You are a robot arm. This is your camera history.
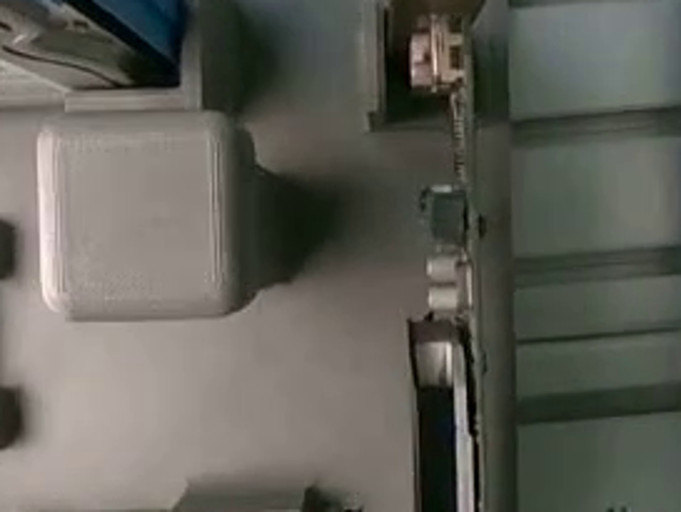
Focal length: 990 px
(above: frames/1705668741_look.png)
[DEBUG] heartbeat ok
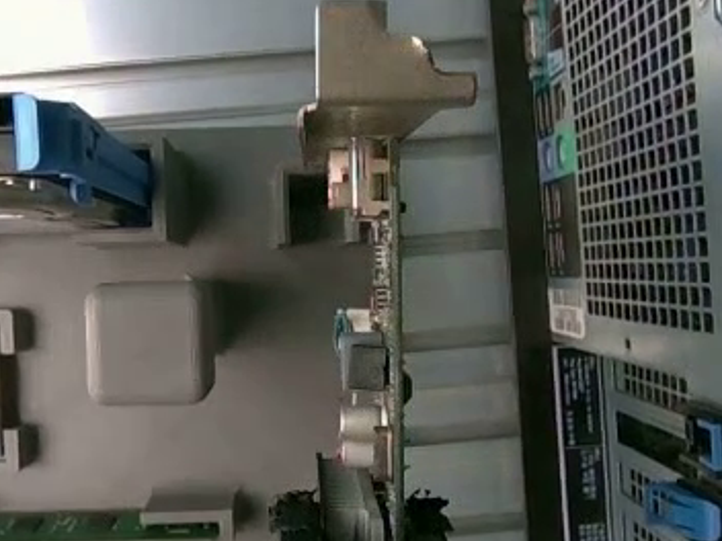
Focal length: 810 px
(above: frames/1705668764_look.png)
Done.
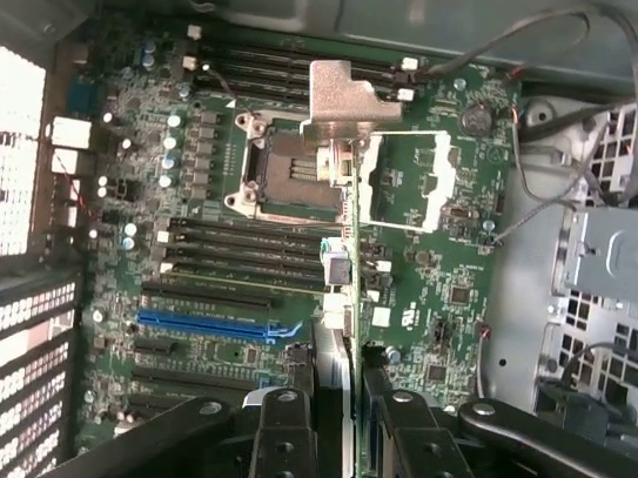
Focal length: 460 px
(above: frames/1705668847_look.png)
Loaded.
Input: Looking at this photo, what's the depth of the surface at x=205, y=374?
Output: 0.327 metres
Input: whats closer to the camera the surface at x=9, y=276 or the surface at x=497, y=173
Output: The surface at x=9, y=276
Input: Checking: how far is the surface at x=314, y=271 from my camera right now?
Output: 0.322 metres
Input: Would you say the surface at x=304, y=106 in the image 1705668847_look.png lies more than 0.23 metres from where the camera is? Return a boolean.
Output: True
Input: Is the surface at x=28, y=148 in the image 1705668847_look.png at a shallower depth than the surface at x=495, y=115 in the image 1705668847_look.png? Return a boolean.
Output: True
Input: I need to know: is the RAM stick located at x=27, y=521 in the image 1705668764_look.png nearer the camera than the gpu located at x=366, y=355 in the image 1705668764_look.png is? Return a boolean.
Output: False
